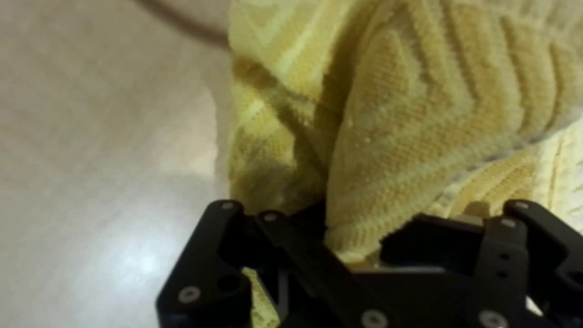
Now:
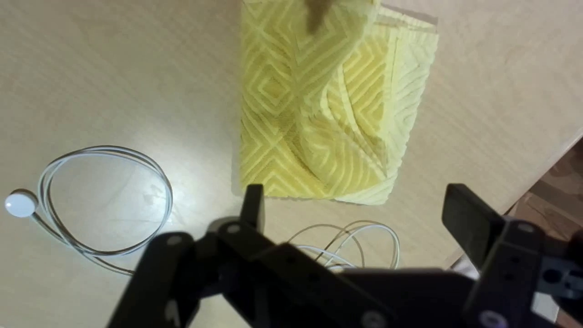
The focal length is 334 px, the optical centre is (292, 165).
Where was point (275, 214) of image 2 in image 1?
out of view
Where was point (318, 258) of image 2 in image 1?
out of view
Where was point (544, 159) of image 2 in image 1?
out of view
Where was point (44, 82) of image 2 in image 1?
out of view
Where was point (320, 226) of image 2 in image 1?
out of view
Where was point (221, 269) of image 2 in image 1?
on the gripper
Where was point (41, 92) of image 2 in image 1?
out of view
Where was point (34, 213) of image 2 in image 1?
out of view
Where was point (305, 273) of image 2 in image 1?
on the gripper
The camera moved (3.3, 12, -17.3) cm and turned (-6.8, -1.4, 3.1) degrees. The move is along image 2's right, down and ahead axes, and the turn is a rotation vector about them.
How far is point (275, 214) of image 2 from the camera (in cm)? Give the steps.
Same point in image 1: out of view, so can't triangulate
Depth ≈ 40.5 cm
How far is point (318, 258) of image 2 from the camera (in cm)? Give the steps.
Same point in image 1: out of view, so can't triangulate
Depth ≈ 43.4 cm
